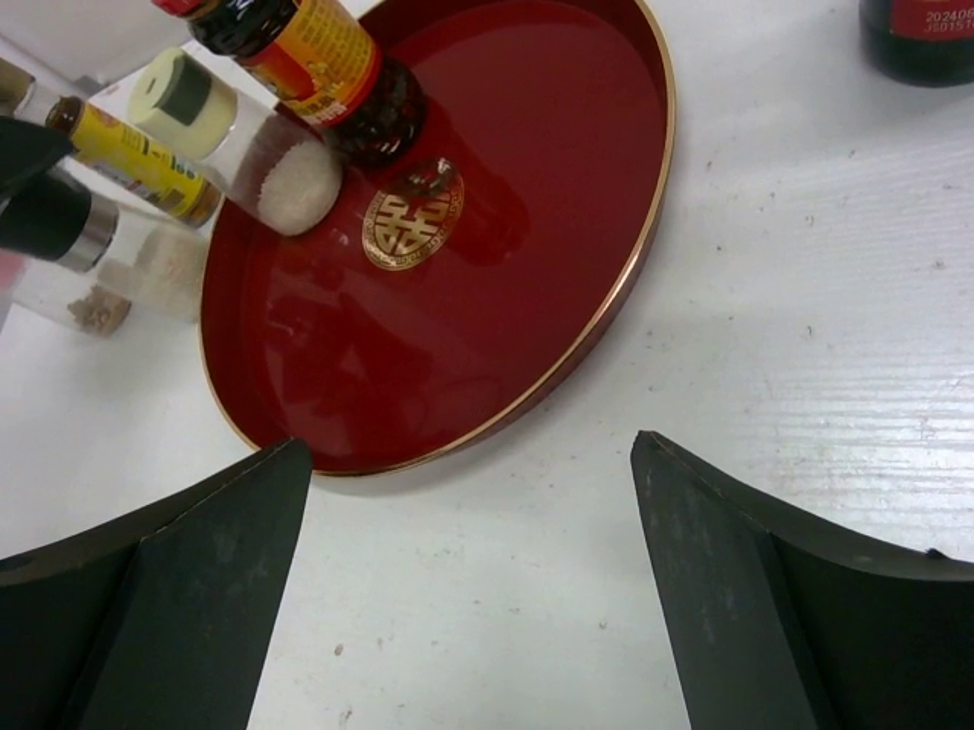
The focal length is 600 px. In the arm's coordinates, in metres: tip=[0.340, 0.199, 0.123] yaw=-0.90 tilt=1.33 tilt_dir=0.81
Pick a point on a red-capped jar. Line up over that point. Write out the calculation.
Red-capped jar: at (306, 49)
Spot straight below the gripper: (614, 511)
Offset right in the image: about -0.095 m
Offset up in the image: about 0.215 m
Image right, in the arm's axes = (cos(yaw), sin(yaw)) = (cos(-0.90), sin(-0.90)) = (0.622, -0.783)
Image up, in the arm's axes = (-sin(yaw), cos(yaw)) = (0.783, 0.622)
Move = offset right * image right + offset up * image up = -0.095 * (0.622, -0.783) + 0.215 * (0.783, 0.622) = (0.109, 0.208) m
New position = tip + move = (0.340, 0.199) + (0.109, 0.208) = (0.449, 0.407) m
Length of the move = sqrt(0.109^2 + 0.208^2) = 0.235 m
Lined up before the move (within 0.02 m)? 0.235 >= 0.02, so no
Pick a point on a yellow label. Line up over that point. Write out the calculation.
Yellow label: at (113, 148)
Spot straight below the gripper: (614, 511)
Offset right in the image: about -0.284 m
Offset up in the image: about 0.253 m
Image right, in the arm's axes = (cos(yaw), sin(yaw)) = (cos(-0.90), sin(-0.90)) = (0.622, -0.783)
Image up, in the arm's axes = (-sin(yaw), cos(yaw)) = (0.783, 0.622)
Move = offset right * image right + offset up * image up = -0.284 * (0.622, -0.783) + 0.253 * (0.783, 0.622) = (0.021, 0.380) m
New position = tip + move = (0.340, 0.199) + (0.021, 0.380) = (0.361, 0.579) m
Length of the move = sqrt(0.021^2 + 0.380^2) = 0.381 m
Lined up before the move (within 0.02 m)? 0.381 >= 0.02, so no
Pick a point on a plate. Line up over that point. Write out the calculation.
Plate: at (387, 335)
Spot straight below the gripper: (614, 511)
Offset right in the image: about -0.109 m
Offset up in the image: about 0.102 m
Image right, in the arm's axes = (cos(yaw), sin(yaw)) = (cos(-0.90), sin(-0.90)) = (0.622, -0.783)
Image up, in the arm's axes = (-sin(yaw), cos(yaw)) = (0.783, 0.622)
Move = offset right * image right + offset up * image up = -0.109 * (0.622, -0.783) + 0.102 * (0.783, 0.622) = (0.012, 0.149) m
New position = tip + move = (0.340, 0.199) + (0.012, 0.149) = (0.352, 0.348) m
Length of the move = sqrt(0.012^2 + 0.149^2) = 0.149 m
Lined up before the move (within 0.02 m)? 0.149 >= 0.02, so no
